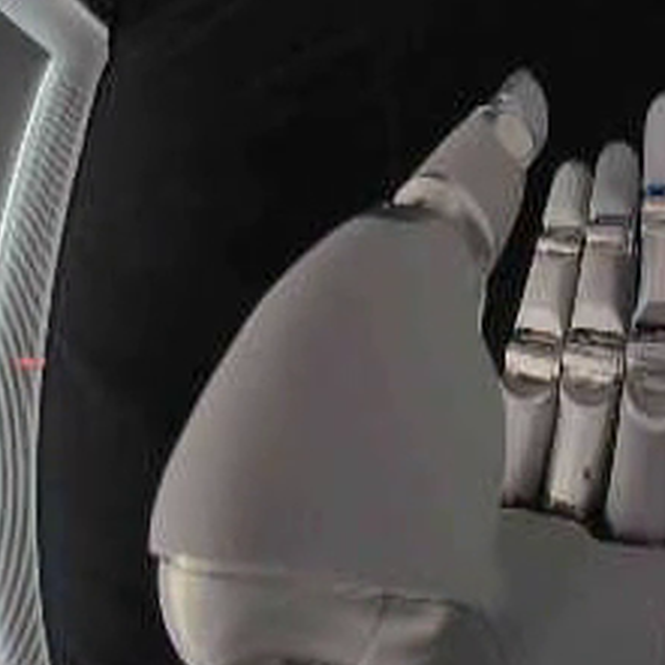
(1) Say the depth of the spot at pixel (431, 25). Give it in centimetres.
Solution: 72.8 cm.
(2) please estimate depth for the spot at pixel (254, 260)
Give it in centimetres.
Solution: 89.7 cm.
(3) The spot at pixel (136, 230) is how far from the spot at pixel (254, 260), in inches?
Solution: 20.6 in.
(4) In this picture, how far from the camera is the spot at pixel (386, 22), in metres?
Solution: 0.790 m.
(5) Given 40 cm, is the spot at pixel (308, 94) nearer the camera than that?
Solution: No.
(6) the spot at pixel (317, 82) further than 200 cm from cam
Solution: No.
